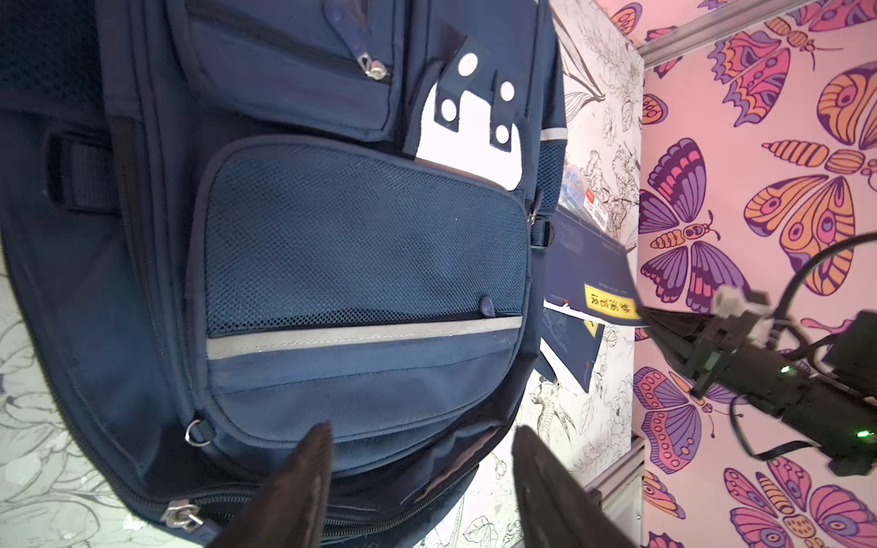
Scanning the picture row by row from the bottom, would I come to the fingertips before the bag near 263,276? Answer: yes
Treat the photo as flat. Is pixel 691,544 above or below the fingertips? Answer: below
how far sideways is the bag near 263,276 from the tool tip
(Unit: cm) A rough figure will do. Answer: left by 8 centimetres
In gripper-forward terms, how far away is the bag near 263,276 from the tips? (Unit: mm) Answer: approx. 74 millimetres
